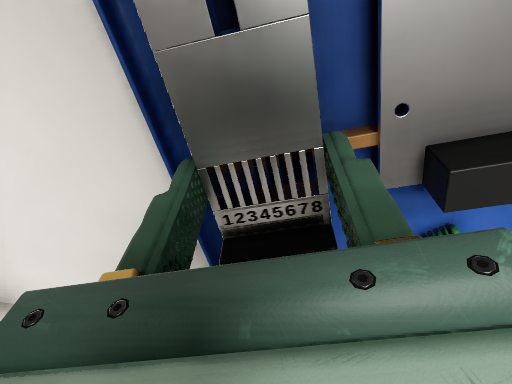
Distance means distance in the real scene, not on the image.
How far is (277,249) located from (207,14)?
102 millimetres

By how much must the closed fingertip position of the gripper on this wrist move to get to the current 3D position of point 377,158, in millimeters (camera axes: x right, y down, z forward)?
(66, -5, 24)

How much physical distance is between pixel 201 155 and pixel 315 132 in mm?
51

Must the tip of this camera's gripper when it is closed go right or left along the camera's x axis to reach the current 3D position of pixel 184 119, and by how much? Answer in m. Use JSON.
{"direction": "left", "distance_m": 0.033}

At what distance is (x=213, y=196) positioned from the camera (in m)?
0.150

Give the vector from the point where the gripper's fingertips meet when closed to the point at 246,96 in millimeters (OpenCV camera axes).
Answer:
(-7, -23, -30)

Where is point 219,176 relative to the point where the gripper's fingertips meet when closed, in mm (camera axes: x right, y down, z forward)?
(-20, 7, -9)

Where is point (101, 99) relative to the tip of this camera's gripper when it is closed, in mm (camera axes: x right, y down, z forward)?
(-87, -36, 14)

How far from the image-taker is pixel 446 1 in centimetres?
12.1

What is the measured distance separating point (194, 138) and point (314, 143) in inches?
2.04

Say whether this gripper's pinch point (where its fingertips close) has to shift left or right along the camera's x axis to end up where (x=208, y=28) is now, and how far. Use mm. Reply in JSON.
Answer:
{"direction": "left", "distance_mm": 20}

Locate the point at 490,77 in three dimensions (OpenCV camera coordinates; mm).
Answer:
(103, -51, 136)

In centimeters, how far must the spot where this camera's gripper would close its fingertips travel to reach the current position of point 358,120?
5.8

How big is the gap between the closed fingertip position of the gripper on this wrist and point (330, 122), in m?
0.045

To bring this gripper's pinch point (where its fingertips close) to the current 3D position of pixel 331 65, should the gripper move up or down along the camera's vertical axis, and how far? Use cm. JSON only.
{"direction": "up", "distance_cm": 4.7}

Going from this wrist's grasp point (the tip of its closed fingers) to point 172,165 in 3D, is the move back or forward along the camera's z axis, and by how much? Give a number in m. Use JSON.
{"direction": "forward", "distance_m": 0.023}

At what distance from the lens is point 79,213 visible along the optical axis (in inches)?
8.37

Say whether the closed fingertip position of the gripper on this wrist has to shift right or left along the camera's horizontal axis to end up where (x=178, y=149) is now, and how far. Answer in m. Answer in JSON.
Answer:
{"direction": "left", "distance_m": 0.048}

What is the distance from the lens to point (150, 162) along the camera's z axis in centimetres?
18.7

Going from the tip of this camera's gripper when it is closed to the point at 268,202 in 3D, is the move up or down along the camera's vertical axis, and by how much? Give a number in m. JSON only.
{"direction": "down", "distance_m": 0.019}
